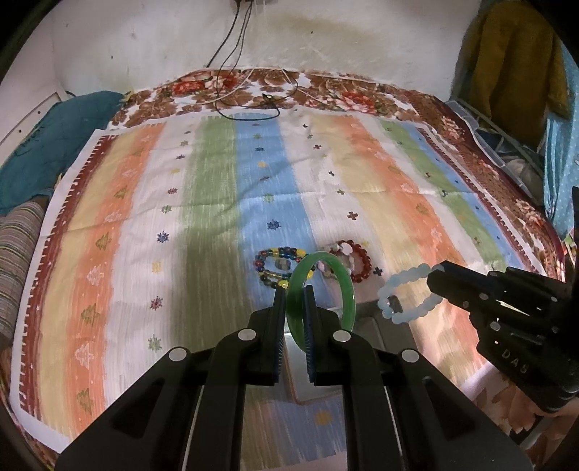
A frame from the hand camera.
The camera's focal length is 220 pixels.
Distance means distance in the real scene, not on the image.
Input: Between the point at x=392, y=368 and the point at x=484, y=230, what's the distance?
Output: 615 millimeters.
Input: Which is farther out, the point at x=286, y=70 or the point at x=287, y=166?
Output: The point at x=286, y=70.
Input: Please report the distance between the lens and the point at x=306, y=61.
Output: 741 millimeters.
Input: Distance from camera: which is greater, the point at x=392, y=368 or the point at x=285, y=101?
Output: The point at x=285, y=101.
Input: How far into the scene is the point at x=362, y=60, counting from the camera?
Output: 755 millimeters.
